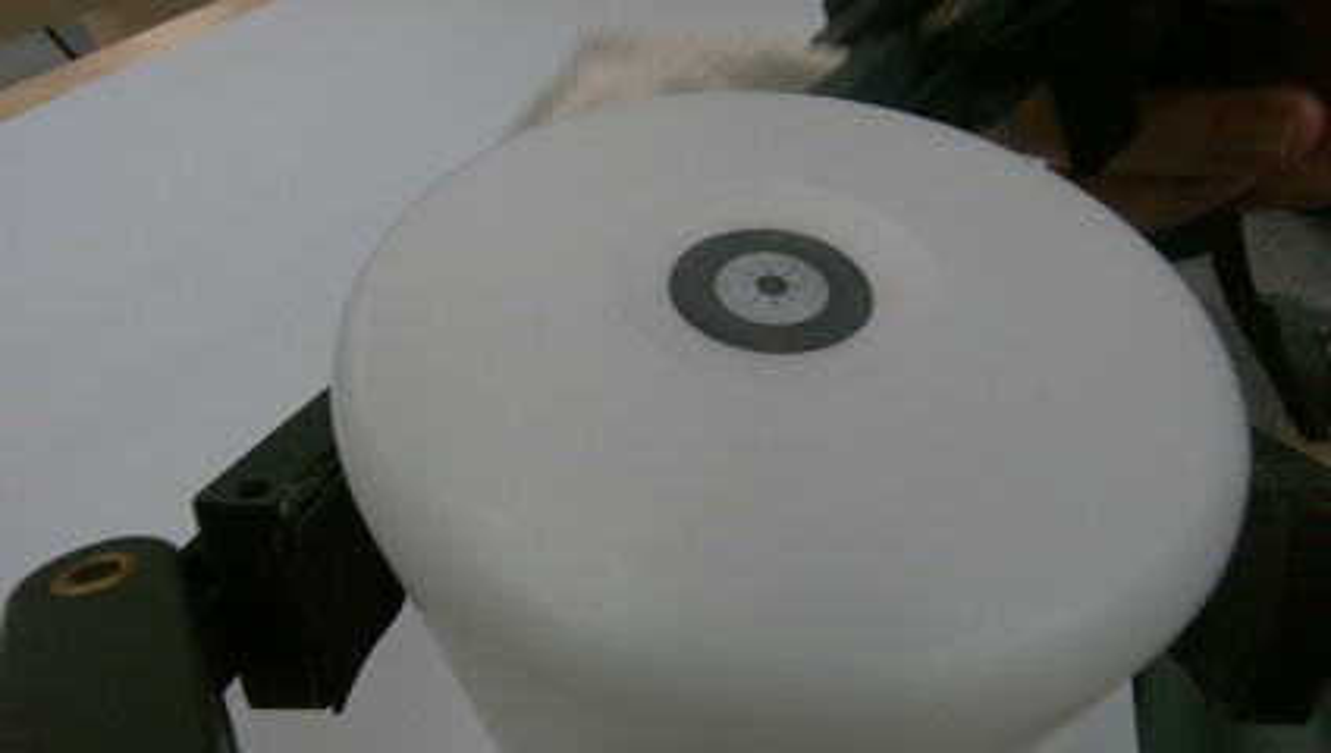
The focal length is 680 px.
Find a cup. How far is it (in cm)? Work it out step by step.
Location: (786, 456)
Opposite edges: (334, 423), (1244, 423)
Size in the image = 1244 - 334 = 910 px
Real size ≈ 7.8 cm
Distance = focal length · real size / size in the image = 680 · 7.8 / 910 = 5.8 cm
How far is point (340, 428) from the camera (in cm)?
6.0
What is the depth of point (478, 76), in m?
0.368
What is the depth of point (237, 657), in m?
0.074
